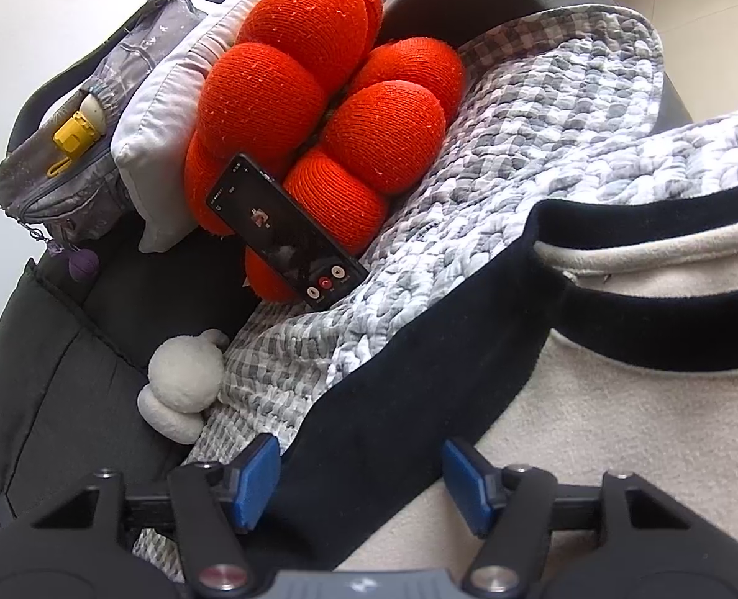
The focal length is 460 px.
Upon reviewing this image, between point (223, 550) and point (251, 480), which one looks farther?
point (251, 480)

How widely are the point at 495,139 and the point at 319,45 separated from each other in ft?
0.613

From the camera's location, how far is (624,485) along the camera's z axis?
77 mm

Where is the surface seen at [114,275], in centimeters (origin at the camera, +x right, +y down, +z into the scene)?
(-43.8, -4.7, 71.4)

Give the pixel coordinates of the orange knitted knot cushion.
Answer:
(332,108)

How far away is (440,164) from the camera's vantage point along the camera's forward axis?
427 mm

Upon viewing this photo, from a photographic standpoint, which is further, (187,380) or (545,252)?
(187,380)

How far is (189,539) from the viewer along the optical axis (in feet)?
0.201

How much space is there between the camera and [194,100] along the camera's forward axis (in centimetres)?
45.5

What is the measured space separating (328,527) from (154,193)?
0.458 meters

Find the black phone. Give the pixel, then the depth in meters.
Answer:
[289,232], 0.414 meters

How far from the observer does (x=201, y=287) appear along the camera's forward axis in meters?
0.701

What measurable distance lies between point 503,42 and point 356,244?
0.295m

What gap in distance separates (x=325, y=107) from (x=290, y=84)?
0.081 meters

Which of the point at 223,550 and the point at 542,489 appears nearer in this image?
the point at 223,550

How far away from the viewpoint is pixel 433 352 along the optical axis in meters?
0.194

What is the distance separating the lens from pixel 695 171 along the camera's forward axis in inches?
5.87

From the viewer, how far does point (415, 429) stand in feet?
0.572

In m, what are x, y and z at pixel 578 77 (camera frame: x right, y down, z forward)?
(0.195, -0.211, 0.367)
